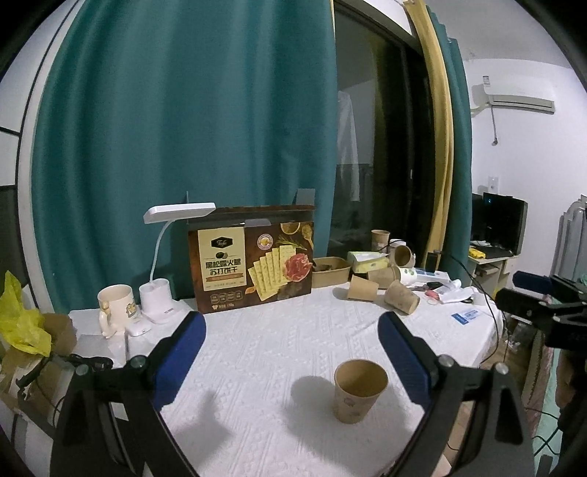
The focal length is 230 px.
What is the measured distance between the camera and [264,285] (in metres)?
0.587

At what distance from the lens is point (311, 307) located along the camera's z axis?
23.20 inches

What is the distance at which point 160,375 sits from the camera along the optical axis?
63mm

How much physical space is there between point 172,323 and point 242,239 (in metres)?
0.270

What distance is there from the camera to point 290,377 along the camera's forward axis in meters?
0.350

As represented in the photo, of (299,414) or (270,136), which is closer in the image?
(299,414)

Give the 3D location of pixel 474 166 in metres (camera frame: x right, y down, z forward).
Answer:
(1.746, -0.802, 1.491)

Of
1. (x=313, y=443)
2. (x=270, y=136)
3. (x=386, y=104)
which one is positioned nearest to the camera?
(x=313, y=443)

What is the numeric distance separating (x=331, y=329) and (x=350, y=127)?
149.2cm

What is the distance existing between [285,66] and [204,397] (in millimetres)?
840

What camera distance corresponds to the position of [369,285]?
1.953ft

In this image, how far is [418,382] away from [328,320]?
479 millimetres

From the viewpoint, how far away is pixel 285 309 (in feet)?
1.881

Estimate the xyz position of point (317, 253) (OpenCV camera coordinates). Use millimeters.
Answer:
(91, 11, 783)

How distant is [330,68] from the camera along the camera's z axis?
1.703 feet

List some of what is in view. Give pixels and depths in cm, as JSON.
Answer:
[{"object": "brown paper cup", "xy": [360, 390], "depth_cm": 28.3}, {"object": "white tablecloth", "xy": [256, 352], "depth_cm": 41.0}]

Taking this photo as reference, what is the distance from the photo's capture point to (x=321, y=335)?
0.468 metres
